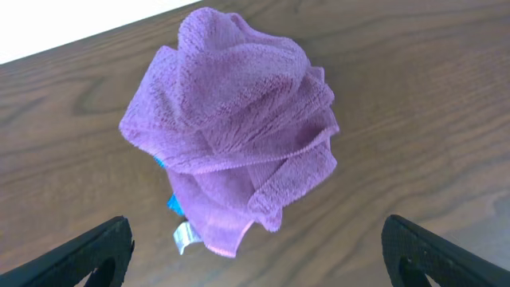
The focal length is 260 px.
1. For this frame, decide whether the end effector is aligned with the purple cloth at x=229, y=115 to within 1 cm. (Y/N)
N
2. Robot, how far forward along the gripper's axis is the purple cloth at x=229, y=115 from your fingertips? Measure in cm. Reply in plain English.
Along where the gripper points, the separation between its tips and the purple cloth at x=229, y=115 is 11.6 cm.
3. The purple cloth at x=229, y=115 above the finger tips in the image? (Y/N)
Y.
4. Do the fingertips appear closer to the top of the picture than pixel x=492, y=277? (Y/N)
Y.
